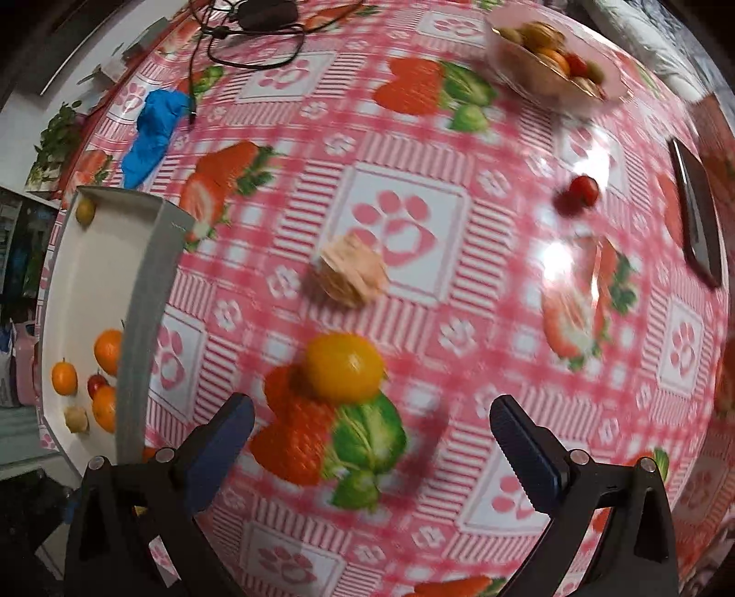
**Question:** From the viewpoint of someone standing in front of the camera but facing away from the lens, on which side, left or right, does the small orange fruit located at (x=343, y=368) sit relative to the cherry tomato located at (x=583, y=187)?
**Answer:** left

**Question:** In this photo, which edge of the cherry tomato located at (x=583, y=187) faces toward the small orange fruit located at (x=343, y=368): right or left?
**Answer:** left

